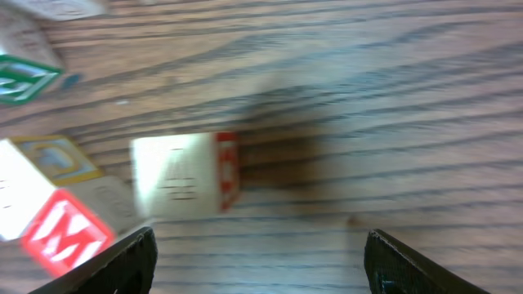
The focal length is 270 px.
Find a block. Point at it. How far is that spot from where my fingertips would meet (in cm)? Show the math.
Where the fingertips would meet: at (258, 243), depth: about 9.5 cm
Block: at (185, 163), depth: about 9.0 cm
Forward = object depth - fingertip depth = 9.0 - 9.5 = -0.5 cm
Right of the fingertips: about -2.5 cm
Down from the fingertips: about -2.9 cm
Straight-line distance = sqrt(forward^2 + right^2 + down^2) = sqrt((-0.5)^2 + (-2.5)^2 + (-2.9)^2) = 3.9 cm
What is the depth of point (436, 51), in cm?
10.6
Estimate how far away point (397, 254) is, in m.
0.073
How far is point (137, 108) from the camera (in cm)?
12.5
